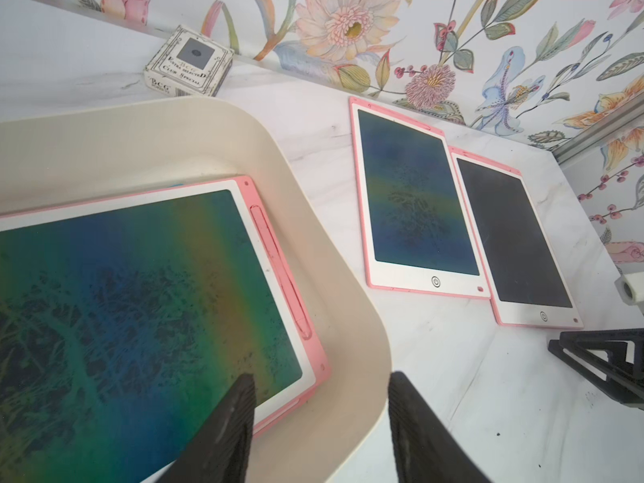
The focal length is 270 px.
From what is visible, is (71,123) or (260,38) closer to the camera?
(71,123)

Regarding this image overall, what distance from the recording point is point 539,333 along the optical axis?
37.1cm

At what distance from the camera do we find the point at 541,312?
38.6cm

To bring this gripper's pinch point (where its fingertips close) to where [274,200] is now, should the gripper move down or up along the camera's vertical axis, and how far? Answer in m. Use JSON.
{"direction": "up", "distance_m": 0.084}

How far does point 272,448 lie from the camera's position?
202mm

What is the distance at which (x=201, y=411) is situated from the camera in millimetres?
179

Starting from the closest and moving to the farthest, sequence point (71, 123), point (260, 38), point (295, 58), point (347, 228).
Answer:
1. point (71, 123)
2. point (347, 228)
3. point (260, 38)
4. point (295, 58)

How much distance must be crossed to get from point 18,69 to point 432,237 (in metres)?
0.46

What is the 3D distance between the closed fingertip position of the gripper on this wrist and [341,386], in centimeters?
13.5

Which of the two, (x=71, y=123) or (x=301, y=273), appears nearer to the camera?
(x=71, y=123)

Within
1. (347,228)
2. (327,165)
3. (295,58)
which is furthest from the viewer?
(295,58)

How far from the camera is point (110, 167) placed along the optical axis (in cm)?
20.9

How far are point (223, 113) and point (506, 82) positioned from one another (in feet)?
1.72

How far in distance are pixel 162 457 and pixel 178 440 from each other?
10 mm

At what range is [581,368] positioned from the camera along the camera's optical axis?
13.19 inches

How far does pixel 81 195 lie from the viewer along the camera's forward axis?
205 mm

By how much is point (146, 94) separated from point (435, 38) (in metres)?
0.40

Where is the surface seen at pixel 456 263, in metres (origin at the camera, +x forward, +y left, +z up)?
(0.355, -0.177, -0.027)

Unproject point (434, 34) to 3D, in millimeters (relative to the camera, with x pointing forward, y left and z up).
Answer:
(393, -168, 288)

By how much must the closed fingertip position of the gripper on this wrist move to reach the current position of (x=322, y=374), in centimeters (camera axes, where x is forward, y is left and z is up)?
(12.3, 0.1, -5.1)

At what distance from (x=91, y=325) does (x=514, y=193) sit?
0.60m

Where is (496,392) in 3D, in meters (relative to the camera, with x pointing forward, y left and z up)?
(0.305, -0.196, -0.159)

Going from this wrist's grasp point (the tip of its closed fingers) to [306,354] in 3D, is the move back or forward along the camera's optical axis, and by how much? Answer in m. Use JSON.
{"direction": "forward", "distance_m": 0.123}

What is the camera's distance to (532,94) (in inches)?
20.44

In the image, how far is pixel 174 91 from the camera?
28.5cm

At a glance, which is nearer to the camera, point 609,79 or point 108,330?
point 108,330

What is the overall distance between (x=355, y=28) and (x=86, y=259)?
404 millimetres
